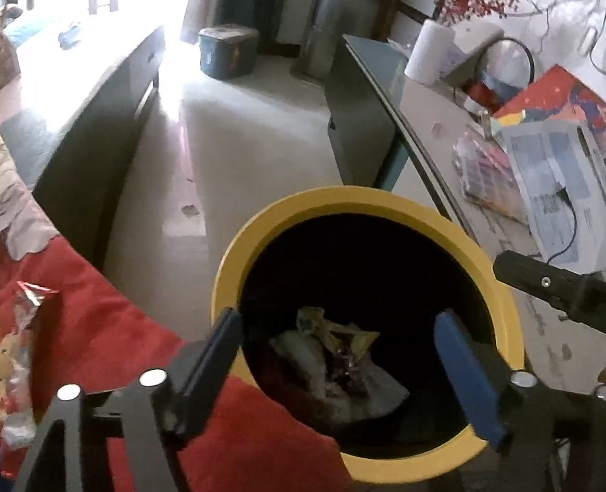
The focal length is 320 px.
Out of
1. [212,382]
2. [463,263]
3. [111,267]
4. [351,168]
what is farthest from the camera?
[351,168]

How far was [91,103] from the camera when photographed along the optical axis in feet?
1.752

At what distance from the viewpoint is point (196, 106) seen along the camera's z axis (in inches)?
51.33

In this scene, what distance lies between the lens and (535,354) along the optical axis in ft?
1.043

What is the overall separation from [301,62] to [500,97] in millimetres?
1222

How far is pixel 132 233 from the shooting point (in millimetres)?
854

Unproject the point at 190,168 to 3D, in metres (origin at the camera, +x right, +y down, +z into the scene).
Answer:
(-0.399, -0.268, 1.054)

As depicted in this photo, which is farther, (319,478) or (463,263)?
(463,263)

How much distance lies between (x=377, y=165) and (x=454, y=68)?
477 mm

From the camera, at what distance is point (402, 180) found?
0.661 m

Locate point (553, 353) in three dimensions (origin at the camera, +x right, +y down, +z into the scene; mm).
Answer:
(337, 154, 320)

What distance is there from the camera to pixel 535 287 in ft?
0.433

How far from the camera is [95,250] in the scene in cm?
70.4

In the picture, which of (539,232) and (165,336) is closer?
(165,336)

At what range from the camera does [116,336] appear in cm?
13.4

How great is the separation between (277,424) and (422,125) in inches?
25.96

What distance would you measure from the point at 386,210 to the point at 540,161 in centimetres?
43.1

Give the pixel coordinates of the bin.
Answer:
(237,266)
